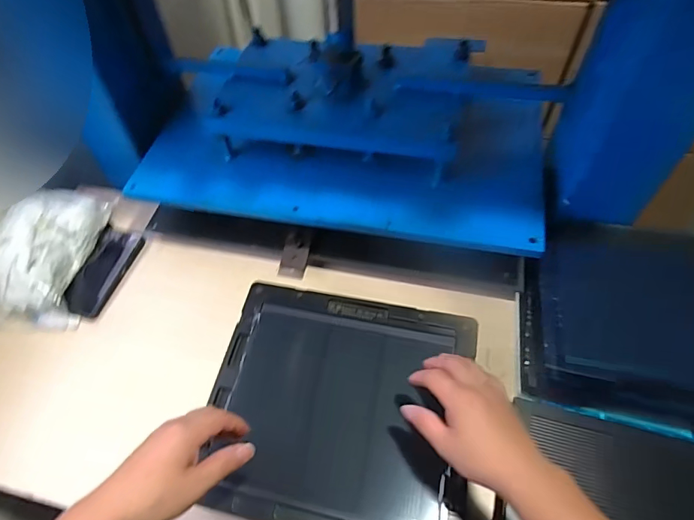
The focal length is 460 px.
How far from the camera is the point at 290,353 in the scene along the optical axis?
54.8 centimetres

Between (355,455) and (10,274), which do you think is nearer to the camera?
(355,455)

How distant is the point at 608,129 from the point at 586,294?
19.3 cm

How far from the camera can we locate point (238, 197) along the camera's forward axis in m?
0.64

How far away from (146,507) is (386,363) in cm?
29.4

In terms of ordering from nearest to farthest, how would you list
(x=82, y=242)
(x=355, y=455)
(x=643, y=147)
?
(x=355, y=455), (x=643, y=147), (x=82, y=242)

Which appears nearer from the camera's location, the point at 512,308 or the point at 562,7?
the point at 512,308

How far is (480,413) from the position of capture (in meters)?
0.39

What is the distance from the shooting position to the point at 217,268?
70.8cm

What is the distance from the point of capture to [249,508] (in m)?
0.46

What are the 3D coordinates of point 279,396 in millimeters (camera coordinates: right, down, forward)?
(-79, 158, 518)

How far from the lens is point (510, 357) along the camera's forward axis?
1.995 feet

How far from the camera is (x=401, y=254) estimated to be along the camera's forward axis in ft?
2.30

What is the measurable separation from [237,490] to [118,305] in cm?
35.1

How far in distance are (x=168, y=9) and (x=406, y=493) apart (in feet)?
4.29

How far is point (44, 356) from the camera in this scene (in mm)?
610

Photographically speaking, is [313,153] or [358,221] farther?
[313,153]

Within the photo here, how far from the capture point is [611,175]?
58.1cm

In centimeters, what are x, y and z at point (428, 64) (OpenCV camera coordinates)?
(11.7, -28.6, 69.6)

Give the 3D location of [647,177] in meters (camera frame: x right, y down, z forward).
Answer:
(0.346, -0.094, 0.564)

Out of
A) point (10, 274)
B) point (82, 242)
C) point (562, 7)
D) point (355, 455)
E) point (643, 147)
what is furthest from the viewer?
point (562, 7)

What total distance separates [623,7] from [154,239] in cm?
66.3

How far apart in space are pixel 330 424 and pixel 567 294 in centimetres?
33.1
